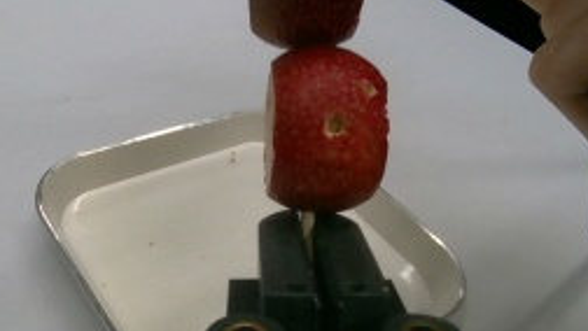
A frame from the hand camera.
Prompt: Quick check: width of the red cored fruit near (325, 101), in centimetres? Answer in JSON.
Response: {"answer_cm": 2.3}

